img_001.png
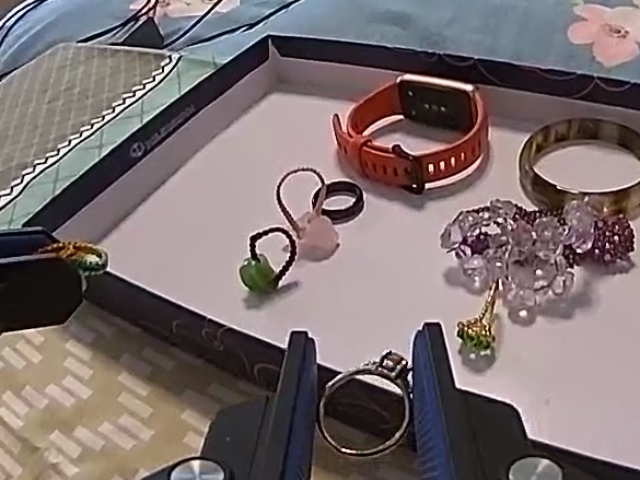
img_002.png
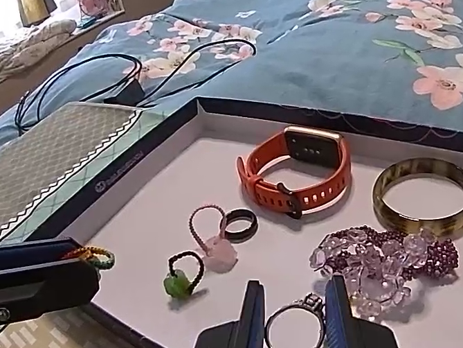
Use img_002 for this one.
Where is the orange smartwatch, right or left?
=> right
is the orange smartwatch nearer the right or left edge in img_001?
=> right
